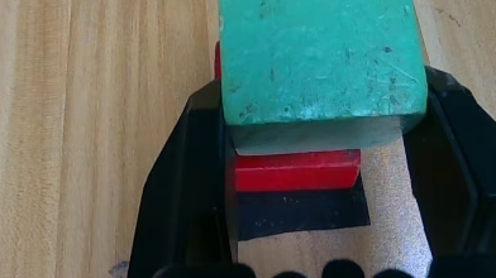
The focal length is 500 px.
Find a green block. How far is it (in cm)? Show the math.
Location: (319, 39)
Edge pixels: (220, 51), (421, 37)
Apparent span = sqrt((421 - 220)^2 + (51 - 37)^2) = 201 px
Actual span: about 3.9 cm
Depth = focal length * actual span / apparent span = 500 * 3.9 / 201 = 9.7 cm
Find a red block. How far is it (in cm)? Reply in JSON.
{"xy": [292, 168], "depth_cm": 13.5}
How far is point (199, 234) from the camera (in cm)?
8.0
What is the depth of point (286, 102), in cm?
9.4
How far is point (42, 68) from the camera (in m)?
0.20
